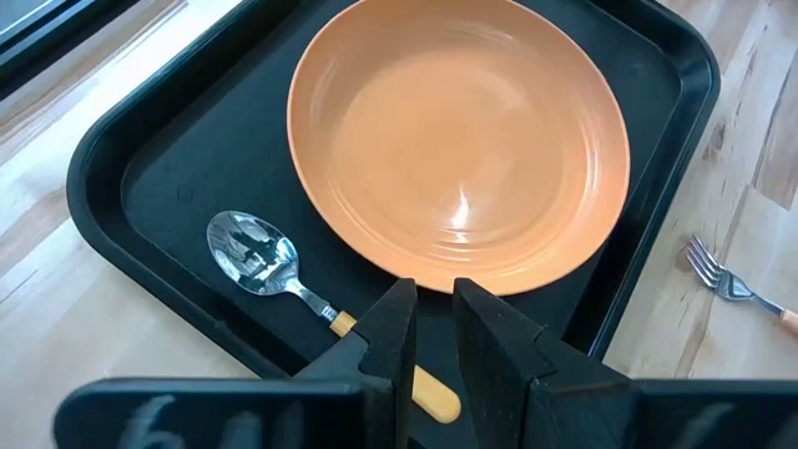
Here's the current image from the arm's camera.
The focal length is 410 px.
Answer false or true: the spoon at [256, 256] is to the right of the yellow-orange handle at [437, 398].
false
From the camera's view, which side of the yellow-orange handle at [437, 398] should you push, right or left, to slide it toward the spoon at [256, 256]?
right
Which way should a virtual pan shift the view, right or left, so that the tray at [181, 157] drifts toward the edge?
right
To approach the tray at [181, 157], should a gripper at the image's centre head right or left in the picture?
left
